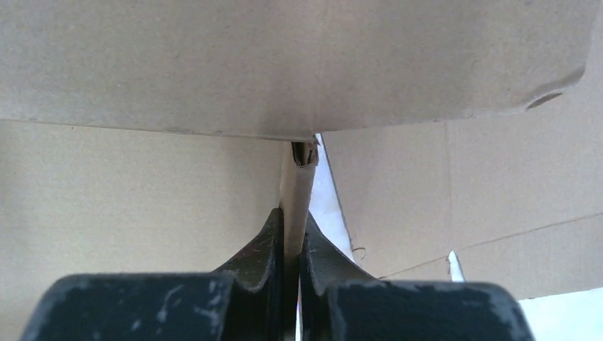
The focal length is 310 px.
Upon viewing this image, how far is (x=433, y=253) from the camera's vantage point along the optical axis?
189mm

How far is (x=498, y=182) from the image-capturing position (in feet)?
0.56

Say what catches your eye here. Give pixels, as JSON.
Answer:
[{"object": "raised panel", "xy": [284, 64]}]

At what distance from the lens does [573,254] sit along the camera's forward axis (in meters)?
0.20

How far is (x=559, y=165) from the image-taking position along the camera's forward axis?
0.17 metres

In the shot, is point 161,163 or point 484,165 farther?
point 484,165

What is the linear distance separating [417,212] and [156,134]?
0.460 feet

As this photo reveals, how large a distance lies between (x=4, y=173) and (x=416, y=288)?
174 mm

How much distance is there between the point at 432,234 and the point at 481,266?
4.9 centimetres

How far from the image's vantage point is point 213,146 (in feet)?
0.46

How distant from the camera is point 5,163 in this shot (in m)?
0.13

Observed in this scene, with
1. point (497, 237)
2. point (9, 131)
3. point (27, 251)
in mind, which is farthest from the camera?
point (497, 237)

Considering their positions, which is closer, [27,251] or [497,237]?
[27,251]

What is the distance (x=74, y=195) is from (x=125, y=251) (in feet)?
0.12

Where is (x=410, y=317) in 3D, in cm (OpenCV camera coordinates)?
(1.1, 1.5, 3.1)

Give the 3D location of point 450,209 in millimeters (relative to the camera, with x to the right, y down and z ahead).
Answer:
(85, 21, 174)

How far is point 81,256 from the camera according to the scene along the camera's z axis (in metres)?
0.16

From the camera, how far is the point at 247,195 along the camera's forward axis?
15.3cm
